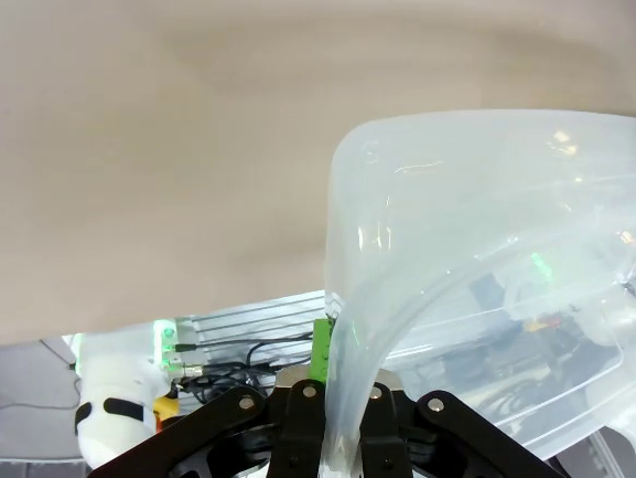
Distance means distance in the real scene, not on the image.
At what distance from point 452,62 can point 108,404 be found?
551mm

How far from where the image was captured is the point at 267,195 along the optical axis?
35.7cm

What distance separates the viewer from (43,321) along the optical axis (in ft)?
1.258

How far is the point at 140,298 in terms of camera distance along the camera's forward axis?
0.396 meters

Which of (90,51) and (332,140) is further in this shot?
(332,140)

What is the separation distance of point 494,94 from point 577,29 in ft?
0.418

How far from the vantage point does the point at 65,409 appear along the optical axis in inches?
75.42

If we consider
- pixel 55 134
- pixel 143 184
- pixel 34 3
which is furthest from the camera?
pixel 143 184

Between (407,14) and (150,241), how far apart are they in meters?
0.301

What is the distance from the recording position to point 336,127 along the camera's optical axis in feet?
1.083

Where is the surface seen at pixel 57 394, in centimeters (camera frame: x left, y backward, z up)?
(149.4, -182.8, -88.2)

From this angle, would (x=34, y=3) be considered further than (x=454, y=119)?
No

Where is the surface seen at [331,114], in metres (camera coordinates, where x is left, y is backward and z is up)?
(-0.011, -0.321, 0.103)

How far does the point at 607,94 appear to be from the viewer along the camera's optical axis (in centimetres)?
36.5

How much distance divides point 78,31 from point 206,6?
0.318 feet

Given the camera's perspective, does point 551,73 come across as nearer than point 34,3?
No

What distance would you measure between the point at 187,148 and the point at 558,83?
370 mm

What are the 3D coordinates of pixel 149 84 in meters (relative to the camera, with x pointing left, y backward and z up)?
(0.127, -0.268, 0.117)

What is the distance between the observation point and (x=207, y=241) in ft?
1.220

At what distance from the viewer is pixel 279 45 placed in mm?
275

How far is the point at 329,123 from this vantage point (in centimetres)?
32.6

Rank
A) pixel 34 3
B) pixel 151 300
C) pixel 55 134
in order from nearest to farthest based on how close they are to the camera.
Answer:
pixel 34 3, pixel 55 134, pixel 151 300

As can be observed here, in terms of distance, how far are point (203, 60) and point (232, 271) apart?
21.3 cm
